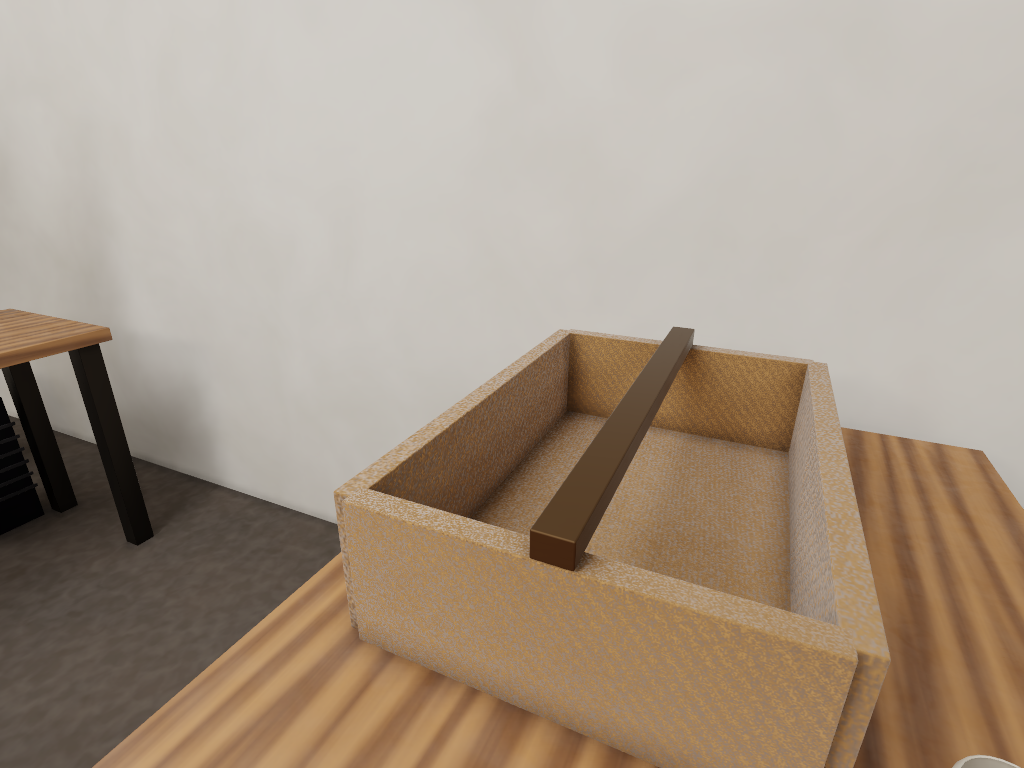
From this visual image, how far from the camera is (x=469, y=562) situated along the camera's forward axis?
1.606 ft

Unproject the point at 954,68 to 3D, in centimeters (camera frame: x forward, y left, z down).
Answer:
(91.1, -73.7, -52.5)

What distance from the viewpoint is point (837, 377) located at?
3.747 ft

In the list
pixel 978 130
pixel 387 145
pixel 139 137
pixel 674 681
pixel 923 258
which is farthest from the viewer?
pixel 139 137

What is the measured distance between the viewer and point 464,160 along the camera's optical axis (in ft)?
4.361

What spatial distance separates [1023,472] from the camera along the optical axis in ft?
3.478

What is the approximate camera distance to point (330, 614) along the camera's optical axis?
63.7cm

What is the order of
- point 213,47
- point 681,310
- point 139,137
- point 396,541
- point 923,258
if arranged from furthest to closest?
point 139,137 → point 213,47 → point 681,310 → point 923,258 → point 396,541

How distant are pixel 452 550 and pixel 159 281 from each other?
6.513 ft

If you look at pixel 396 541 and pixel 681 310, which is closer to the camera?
pixel 396 541

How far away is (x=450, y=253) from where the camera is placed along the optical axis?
4.696ft

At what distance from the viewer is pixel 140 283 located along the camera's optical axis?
6.640 ft

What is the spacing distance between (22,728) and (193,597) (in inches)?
17.82

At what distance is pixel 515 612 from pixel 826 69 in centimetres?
107.2

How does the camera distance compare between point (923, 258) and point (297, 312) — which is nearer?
point (923, 258)

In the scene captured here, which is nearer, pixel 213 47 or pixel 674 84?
pixel 674 84

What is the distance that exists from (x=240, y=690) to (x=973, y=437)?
51.43 inches

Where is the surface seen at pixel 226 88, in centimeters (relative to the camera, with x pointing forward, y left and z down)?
(155.9, 81.3, -84.1)

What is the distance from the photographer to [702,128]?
1094 millimetres

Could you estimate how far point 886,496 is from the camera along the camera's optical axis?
87.2 centimetres

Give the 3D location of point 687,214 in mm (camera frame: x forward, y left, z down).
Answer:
(1159, -372, -359)

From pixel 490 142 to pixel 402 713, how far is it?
3.834 ft

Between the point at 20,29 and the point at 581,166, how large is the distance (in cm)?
203.5
